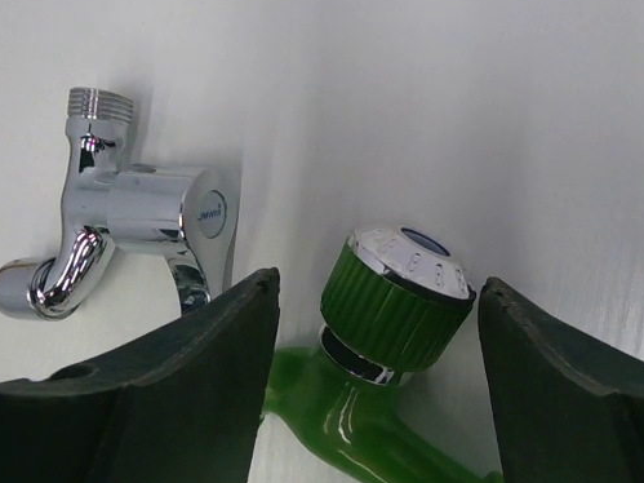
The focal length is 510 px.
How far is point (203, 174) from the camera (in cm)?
15.6
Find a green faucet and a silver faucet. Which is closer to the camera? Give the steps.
Green faucet: pixel (396, 300), depth ≈ 12.6 cm
Silver faucet: pixel (174, 215), depth ≈ 14.9 cm
Compare the depths: 12.6 < 14.9
Closer: green faucet
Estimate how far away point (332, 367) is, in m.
0.14
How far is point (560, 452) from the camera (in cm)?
8.0
